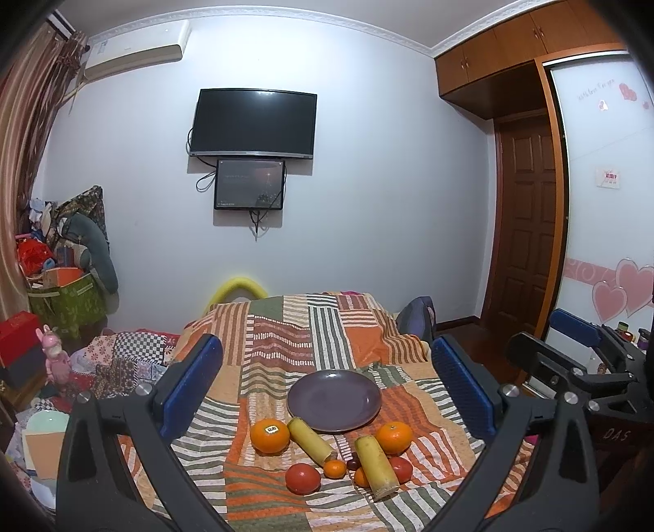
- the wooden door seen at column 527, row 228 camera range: 1.59 metres.
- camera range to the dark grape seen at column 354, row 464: 0.29 metres.
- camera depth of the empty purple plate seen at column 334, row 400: 0.46 metres.
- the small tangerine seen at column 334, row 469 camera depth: 0.27 metres.
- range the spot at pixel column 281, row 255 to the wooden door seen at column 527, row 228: 1.96 metres.
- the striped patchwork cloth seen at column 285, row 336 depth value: 0.68 metres.
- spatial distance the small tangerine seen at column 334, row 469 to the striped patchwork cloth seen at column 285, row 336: 0.44 metres.
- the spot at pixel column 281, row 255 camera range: 1.50 metres.
